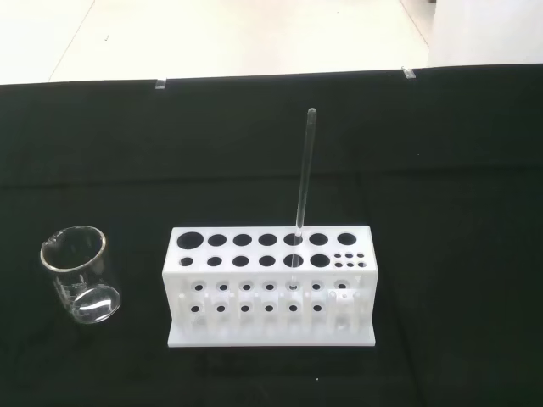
Based on this photo, what's the distance between point (515,308) and point (199,349)? Report lengths in metres. About 0.368 m.
distance camera point (130,280)
Report lengths in metres. About 0.656 m.
Please tell me the depth of point (529,25) as seen from the camera. Report lengths in metres. About 1.272 m.
Point (58,32) is it farther from camera than point (199,349)? Yes.
Can you tell me whether point (247,63) or point (515,308) is closer to the camera? Point (515,308).
what is distance of point (443,333) to the camera
Report lengths in metres. About 0.586 m.
Find the real distance, not the image one, between point (130,280) and point (58,32). Report lengths in metres. About 2.695 m.
